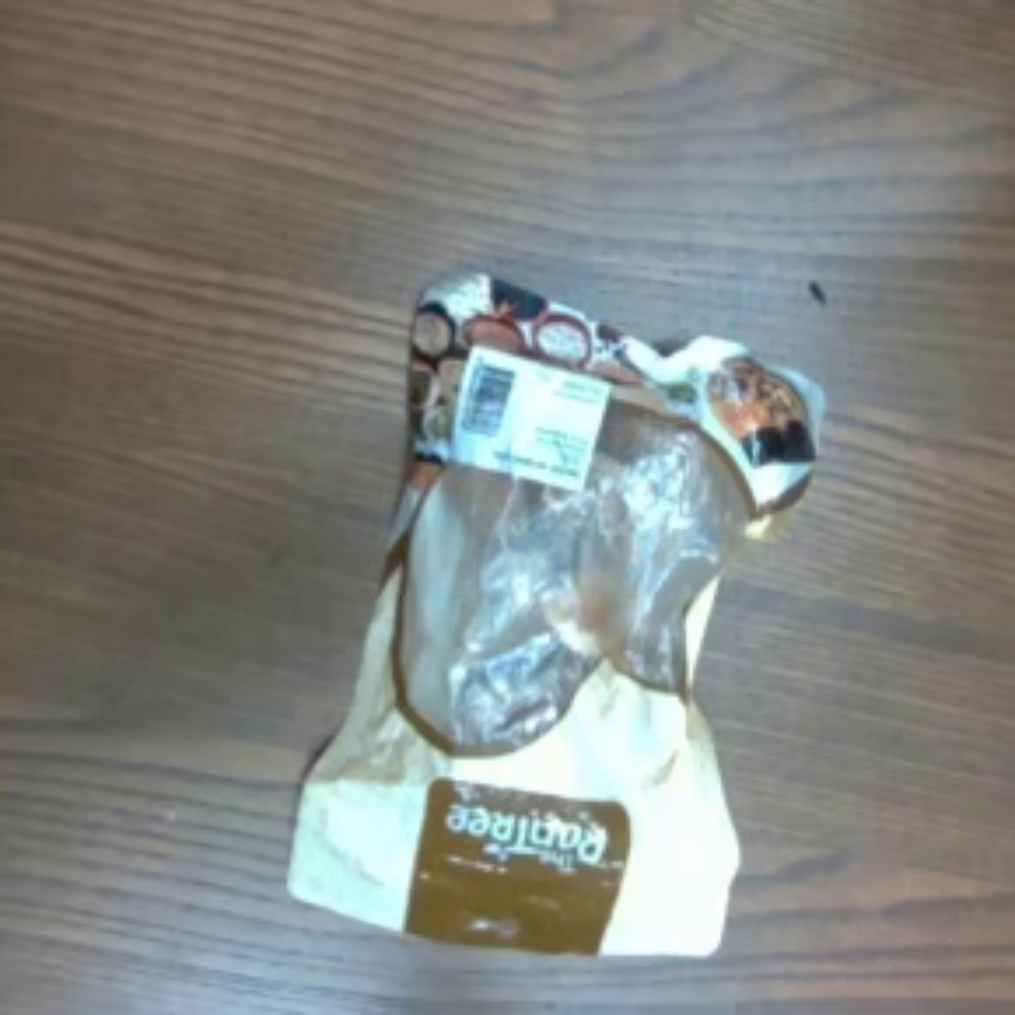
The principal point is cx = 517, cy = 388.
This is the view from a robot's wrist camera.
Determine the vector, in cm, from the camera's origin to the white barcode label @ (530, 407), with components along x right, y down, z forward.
(0.4, 0.6, 37.8)
